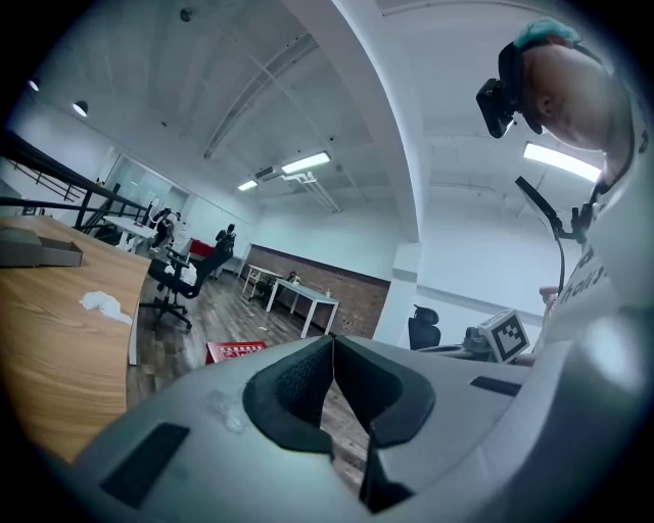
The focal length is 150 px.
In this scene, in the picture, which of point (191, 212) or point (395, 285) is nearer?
point (395, 285)

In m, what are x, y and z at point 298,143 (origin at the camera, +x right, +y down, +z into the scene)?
(-0.650, -2.373, 2.641)

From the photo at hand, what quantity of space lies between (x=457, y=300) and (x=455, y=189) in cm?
194.4

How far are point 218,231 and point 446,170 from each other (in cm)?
651.9

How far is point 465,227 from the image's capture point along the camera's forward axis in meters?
2.169

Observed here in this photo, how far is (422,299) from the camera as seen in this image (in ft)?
7.550

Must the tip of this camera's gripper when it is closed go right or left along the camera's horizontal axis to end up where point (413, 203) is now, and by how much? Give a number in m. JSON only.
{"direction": "right", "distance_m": 0.894}

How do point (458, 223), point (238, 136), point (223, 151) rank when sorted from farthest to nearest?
point (223, 151) > point (238, 136) > point (458, 223)

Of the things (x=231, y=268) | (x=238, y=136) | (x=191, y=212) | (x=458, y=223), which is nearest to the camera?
(x=458, y=223)

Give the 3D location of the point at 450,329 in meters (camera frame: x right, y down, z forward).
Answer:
(1.843, 1.061, 1.943)

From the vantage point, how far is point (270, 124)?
2.302 metres

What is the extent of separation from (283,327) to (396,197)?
105.87 inches

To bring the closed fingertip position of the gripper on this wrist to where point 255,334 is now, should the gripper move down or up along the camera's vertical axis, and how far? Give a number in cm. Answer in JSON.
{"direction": "down", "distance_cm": 97.5}

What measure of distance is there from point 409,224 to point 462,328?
1.815m

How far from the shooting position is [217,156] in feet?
12.054

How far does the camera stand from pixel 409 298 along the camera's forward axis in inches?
90.40

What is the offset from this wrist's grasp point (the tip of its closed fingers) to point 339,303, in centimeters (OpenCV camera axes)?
(16.7, 82.5, 300.0)

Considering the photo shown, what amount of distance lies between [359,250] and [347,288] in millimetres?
811

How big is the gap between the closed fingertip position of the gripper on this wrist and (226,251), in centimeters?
188.0

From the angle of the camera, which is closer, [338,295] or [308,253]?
[338,295]

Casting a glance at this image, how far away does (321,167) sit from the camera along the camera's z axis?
2.985 meters

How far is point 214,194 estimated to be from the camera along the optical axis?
14.336 feet

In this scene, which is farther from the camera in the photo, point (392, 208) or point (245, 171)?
point (245, 171)

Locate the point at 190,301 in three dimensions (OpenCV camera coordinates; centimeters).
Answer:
(-213.2, 61.8, 183.3)

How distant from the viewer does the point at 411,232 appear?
2131 millimetres

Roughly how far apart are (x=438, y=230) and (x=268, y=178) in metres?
3.780

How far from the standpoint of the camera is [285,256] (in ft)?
14.480
